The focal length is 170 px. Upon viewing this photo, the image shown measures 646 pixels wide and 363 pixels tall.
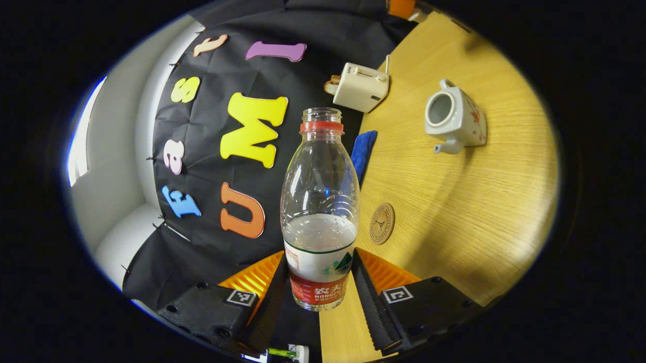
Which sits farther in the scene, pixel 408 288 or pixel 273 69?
pixel 273 69

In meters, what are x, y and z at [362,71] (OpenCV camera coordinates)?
(0.116, -0.366, 0.364)

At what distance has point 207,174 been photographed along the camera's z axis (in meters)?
0.68

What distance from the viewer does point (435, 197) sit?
0.552 ft

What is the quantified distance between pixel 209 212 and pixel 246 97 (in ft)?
2.23

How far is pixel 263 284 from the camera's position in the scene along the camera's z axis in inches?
3.00

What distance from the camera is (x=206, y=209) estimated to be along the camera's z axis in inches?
27.98

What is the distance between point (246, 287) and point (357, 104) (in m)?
0.60

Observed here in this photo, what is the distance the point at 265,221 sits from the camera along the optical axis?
2.375 ft

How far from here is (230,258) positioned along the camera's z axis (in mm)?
764

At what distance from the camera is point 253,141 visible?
0.62m

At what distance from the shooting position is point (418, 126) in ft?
0.78

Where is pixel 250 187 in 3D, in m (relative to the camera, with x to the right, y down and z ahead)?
(-0.325, 0.032, 0.688)

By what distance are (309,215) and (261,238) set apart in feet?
2.57

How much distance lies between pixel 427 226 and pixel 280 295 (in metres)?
0.18

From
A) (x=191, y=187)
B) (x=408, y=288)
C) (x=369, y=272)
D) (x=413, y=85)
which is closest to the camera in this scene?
(x=408, y=288)

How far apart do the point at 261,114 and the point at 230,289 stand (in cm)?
69.4

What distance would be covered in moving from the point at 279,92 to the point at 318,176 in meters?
0.67

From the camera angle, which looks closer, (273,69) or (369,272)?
(369,272)

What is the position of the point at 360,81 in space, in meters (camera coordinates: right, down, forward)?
(0.106, -0.324, 0.376)

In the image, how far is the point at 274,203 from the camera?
70.2cm

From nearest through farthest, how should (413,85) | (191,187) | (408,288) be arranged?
1. (408,288)
2. (413,85)
3. (191,187)

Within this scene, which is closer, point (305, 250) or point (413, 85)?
point (305, 250)
